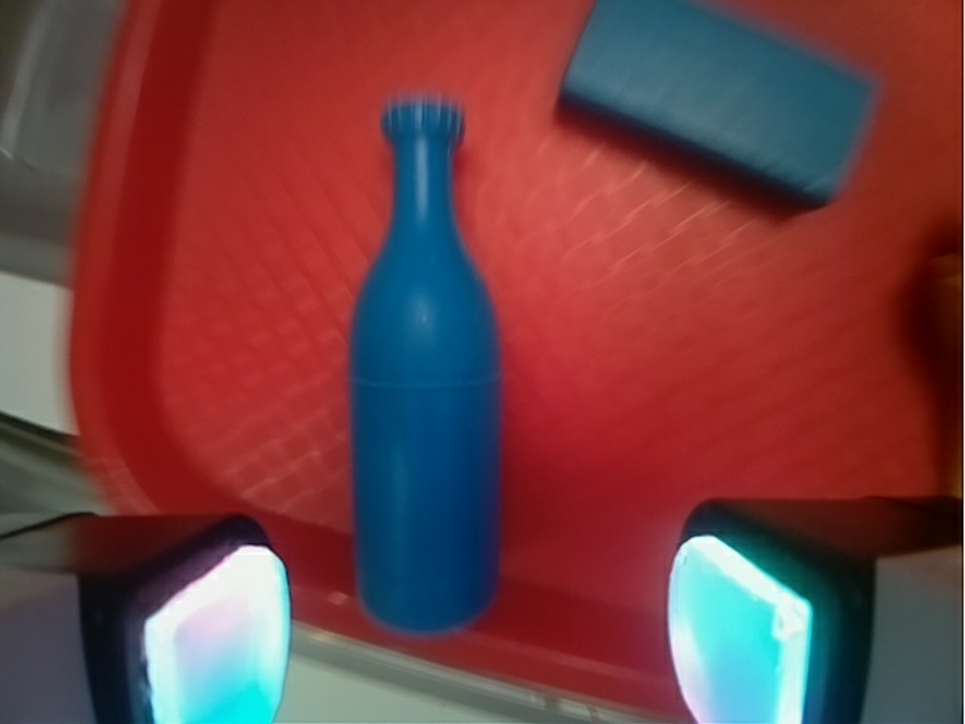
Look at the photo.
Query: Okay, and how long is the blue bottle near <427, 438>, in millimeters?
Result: 130 millimeters
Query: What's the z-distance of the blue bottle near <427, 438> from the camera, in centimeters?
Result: 11.8 centimeters
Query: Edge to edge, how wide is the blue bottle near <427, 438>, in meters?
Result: 0.037 meters
